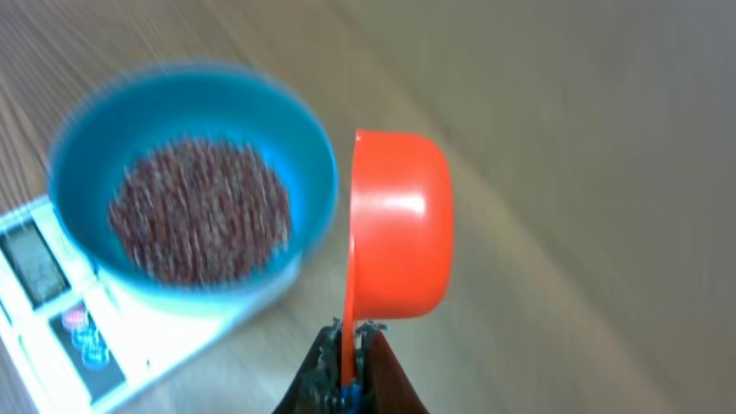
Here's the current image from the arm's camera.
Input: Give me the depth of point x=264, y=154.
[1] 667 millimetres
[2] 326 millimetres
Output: 2
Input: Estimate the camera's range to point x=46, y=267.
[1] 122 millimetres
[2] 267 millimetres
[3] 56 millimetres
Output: 2
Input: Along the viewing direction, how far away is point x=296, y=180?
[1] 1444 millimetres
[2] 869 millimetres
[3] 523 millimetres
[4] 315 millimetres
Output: 4
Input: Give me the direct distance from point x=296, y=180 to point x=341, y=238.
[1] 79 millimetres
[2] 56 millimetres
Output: 1
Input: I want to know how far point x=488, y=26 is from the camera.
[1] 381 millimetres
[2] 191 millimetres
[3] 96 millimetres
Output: 1
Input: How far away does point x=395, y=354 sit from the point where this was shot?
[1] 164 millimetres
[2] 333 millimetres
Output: 2
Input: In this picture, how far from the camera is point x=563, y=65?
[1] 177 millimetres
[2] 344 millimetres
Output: 2
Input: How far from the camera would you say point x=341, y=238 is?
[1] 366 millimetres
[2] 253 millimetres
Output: 1
